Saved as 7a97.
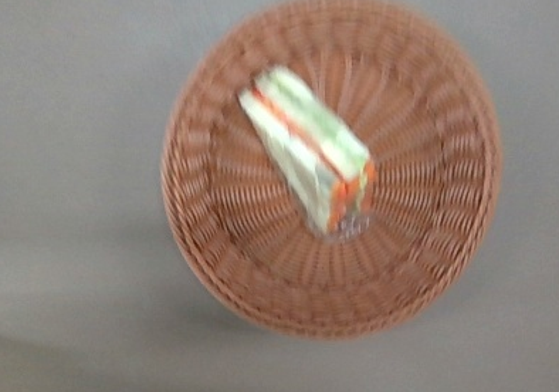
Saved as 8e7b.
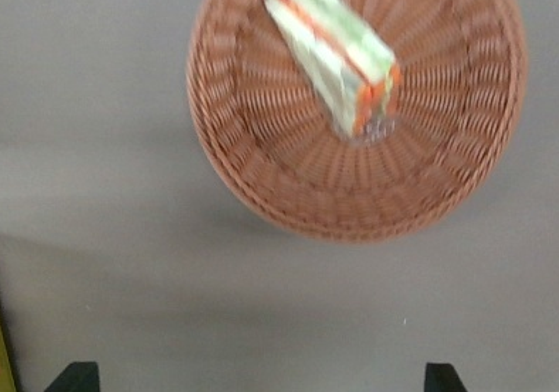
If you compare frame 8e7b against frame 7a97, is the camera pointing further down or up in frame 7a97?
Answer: Up.
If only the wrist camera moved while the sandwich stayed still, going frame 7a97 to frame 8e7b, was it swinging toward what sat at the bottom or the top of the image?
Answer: The bottom.
